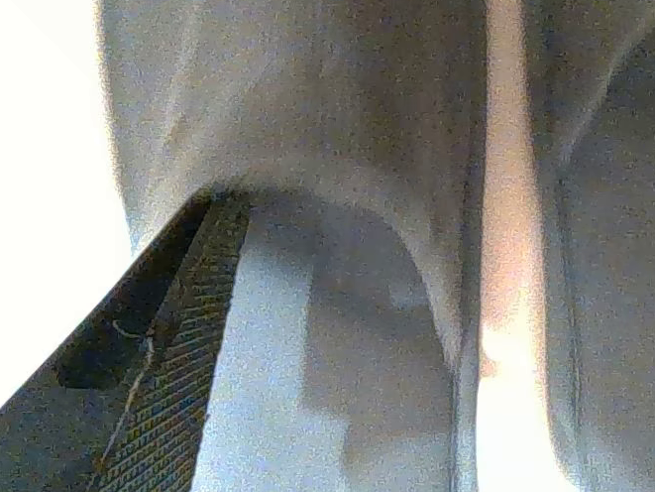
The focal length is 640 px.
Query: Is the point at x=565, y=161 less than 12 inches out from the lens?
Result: Yep
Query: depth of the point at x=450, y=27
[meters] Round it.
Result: The distance from the camera to the point at x=450, y=27 is 0.14 meters.
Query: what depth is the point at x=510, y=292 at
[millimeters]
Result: In this image, the depth of the point at x=510, y=292 is roughly 163 millimeters.
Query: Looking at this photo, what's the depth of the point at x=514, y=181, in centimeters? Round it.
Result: In camera coordinates, the point at x=514, y=181 has a depth of 16 centimeters.
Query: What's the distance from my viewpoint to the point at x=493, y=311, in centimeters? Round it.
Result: The camera sees the point at x=493, y=311 at a depth of 17 centimeters.
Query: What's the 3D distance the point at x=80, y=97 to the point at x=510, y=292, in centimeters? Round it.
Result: Straight-line distance, the point at x=80, y=97 to the point at x=510, y=292: 12 centimeters.
